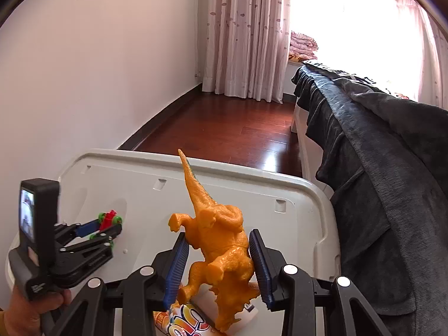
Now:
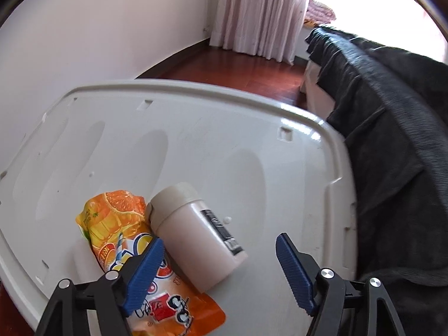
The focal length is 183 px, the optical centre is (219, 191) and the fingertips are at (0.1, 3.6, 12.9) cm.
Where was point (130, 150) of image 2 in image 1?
[156, 231]
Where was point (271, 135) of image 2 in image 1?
[268, 209]
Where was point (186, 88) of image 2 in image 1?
[194, 166]
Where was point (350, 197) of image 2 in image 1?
[335, 250]
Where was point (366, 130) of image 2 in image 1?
[348, 190]
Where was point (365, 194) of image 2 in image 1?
[347, 245]
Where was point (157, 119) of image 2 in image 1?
[173, 201]
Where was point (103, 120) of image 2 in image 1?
[124, 197]
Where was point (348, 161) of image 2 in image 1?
[334, 218]
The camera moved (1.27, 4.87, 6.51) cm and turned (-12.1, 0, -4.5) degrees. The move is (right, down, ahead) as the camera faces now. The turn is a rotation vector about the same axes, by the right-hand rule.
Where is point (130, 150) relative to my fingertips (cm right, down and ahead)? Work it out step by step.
Same point in image 1: (156, 231)
Lens distortion: too large to triangulate
Estimated depth ≈ 20.9 cm
Right of the camera ≈ -11.4 cm
Down from the camera ≈ -5.2 cm
Offset = (right, down, depth) - fingertips = (-11.4, -5.2, 20.9) - (0.1, 3.6, 12.9) = (-11.5, -8.8, 8.0) cm
Would the fingertips close on that exact spot? no
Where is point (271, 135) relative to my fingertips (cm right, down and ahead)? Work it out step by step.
Same point in image 1: (268, 209)
Lens distortion: too large to triangulate
Estimated depth ≈ 23.3 cm
Right of the camera ≈ 7.0 cm
Down from the camera ≈ -7.5 cm
Offset = (right, down, depth) - fingertips = (7.0, -7.5, 23.3) - (0.1, 3.6, 12.9) = (6.9, -11.1, 10.4) cm
Would the fingertips close on that exact spot? no
